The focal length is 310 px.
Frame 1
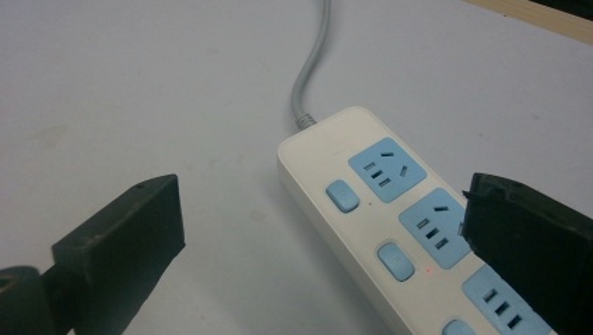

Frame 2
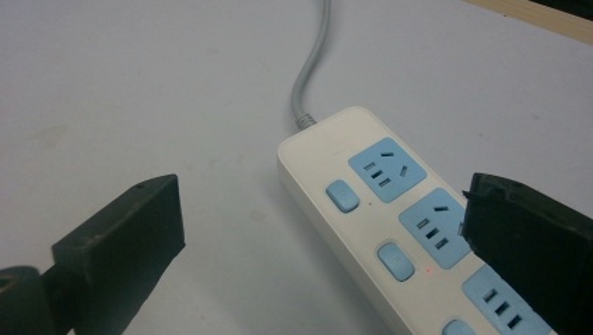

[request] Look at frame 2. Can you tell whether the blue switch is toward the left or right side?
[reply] right
